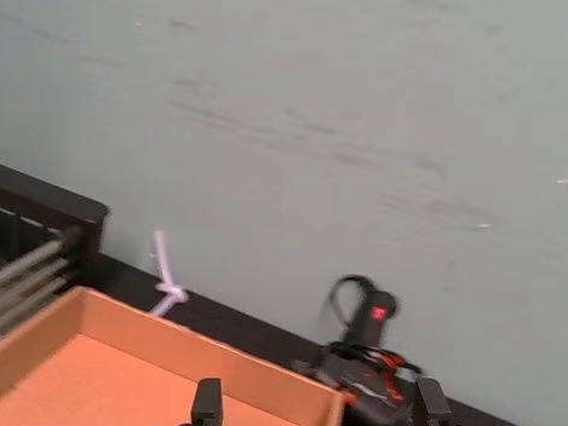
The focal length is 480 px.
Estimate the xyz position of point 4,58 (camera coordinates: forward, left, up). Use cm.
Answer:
(44.2, 24.8, 13.6)

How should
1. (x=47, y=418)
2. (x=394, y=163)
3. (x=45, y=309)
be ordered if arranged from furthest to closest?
(x=394, y=163)
(x=45, y=309)
(x=47, y=418)

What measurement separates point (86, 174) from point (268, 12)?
0.730 feet

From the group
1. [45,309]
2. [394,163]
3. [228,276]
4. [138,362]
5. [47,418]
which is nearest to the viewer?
[47,418]

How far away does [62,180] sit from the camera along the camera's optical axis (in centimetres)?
46.0

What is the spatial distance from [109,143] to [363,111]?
22.6cm

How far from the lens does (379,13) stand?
0.340 m

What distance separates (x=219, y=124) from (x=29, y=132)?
0.193 m

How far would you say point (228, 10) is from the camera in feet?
1.214

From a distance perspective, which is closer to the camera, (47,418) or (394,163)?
(47,418)

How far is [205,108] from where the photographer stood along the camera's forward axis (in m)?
0.397

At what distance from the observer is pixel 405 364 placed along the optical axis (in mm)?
355

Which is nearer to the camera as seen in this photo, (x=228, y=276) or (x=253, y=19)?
(x=253, y=19)

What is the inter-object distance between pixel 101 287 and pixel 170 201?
95mm

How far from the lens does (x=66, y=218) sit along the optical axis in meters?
0.335

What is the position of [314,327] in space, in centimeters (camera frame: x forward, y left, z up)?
(42.4, -2.7, -10.4)

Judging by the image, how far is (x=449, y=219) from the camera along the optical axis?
36.6cm

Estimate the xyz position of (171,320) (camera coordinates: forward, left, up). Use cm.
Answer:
(39.5, 9.4, -9.0)

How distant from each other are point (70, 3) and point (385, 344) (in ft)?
1.277

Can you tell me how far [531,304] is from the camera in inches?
14.43

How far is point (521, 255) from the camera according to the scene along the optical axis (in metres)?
0.358

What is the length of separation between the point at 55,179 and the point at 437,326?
376 mm

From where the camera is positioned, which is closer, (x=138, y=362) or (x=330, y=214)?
(x=138, y=362)
